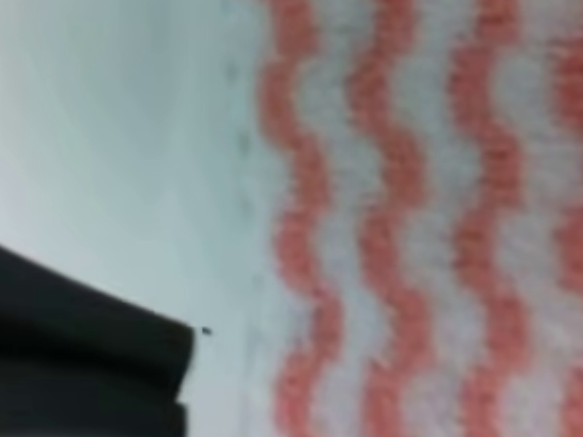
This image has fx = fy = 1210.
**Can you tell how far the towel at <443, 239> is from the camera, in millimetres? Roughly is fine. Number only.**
154

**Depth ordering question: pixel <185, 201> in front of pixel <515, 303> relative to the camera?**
no

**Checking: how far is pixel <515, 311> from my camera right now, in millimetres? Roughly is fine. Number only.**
150

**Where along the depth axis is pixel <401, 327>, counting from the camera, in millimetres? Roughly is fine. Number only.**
157

